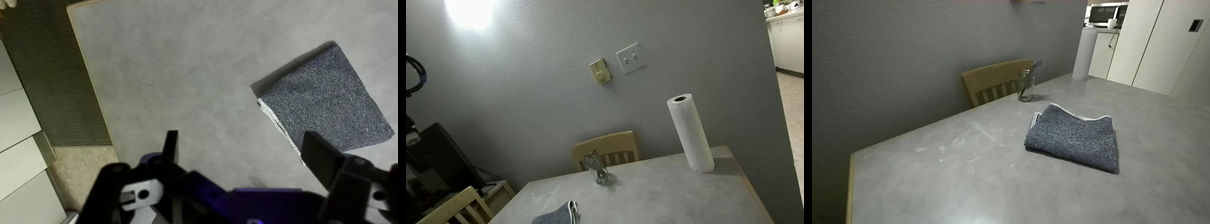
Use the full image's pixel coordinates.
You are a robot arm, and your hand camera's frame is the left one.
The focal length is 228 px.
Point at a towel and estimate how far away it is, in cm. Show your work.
Position in the image: (329, 100)
Edges: (290, 62), (347, 151)
Span in pixels = √((347 - 290)² + (151 - 62)²) = 106 px
Actual span ≈ 26.6 cm
Distance from the camera = focal length × actual span / span in pixels = 228 × 26.6 / 106 = 57.2 cm
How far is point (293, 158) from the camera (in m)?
0.657
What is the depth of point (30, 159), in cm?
182.8
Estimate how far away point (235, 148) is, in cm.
69.0
